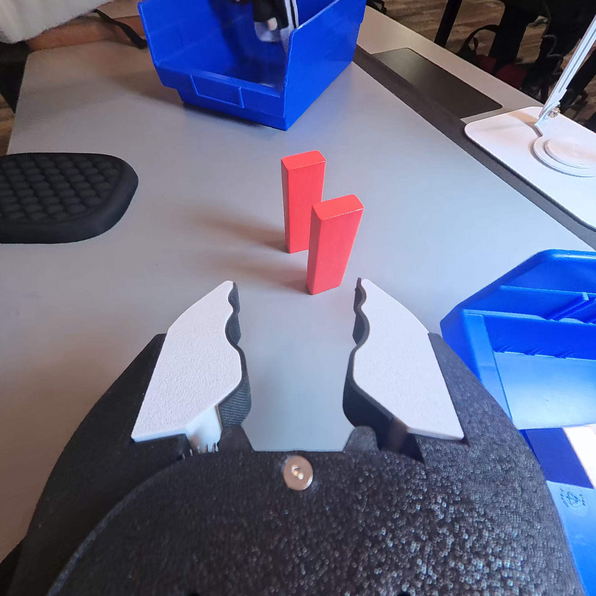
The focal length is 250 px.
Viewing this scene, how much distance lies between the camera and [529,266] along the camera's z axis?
0.417 ft

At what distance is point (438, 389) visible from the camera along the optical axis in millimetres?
71

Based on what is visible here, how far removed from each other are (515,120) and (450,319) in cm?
39.4

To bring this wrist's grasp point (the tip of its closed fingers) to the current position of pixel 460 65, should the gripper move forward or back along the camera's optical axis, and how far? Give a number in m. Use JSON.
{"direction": "forward", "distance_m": 0.318}

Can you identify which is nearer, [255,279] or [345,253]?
[345,253]

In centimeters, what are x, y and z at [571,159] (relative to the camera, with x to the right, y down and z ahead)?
(33.5, -16.9, 30.6)

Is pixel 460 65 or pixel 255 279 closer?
pixel 255 279

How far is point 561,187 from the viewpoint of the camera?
293 millimetres

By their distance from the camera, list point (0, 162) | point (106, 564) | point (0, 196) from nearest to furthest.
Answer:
point (106, 564)
point (0, 196)
point (0, 162)

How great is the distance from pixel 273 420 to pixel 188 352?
118 mm

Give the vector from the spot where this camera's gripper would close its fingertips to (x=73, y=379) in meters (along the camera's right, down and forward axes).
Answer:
(-0.171, 0.070, 0.046)

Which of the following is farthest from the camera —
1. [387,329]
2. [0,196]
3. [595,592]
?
[0,196]

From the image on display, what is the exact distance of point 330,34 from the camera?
0.34 m

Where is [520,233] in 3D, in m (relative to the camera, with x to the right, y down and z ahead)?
(0.234, -0.067, 0.263)

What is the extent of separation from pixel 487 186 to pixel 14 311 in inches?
19.74

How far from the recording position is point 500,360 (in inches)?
7.75

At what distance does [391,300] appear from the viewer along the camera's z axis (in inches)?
4.28

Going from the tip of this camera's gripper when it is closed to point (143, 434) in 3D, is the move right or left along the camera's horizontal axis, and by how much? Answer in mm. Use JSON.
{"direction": "left", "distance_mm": 37}

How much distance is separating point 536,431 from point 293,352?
0.17 metres

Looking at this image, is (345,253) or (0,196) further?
(0,196)

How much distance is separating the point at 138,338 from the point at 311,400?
149 millimetres

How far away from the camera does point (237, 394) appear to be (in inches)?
2.76

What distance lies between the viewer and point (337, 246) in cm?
17.5

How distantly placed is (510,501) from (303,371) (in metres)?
0.15

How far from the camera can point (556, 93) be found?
0.32 metres

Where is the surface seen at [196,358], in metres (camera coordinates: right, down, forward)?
(-0.032, 0.020, 0.080)

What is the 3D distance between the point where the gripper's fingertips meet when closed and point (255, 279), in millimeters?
99
